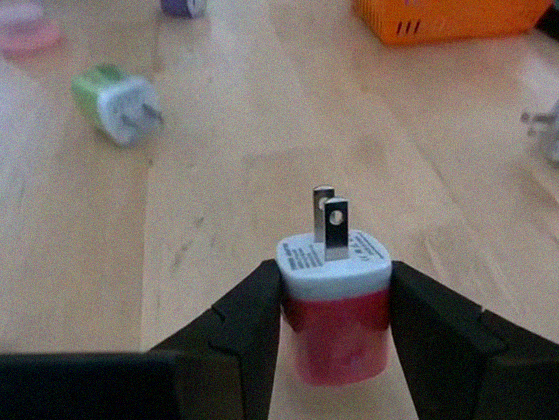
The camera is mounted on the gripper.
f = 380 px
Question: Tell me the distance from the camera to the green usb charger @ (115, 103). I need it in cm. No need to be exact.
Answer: 19

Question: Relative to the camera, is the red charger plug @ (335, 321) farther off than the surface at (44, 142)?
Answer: No.

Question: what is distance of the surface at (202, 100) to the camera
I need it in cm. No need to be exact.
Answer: 24

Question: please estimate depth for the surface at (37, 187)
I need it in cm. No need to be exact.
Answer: 19

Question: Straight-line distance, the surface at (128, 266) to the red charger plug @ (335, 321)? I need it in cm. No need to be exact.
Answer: 10

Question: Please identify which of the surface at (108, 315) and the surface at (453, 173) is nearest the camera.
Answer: surface at (108, 315)

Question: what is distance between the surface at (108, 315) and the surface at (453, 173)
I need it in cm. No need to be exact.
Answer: 17

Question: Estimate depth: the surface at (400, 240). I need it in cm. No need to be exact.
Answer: 16

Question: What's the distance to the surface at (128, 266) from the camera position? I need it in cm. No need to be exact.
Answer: 15

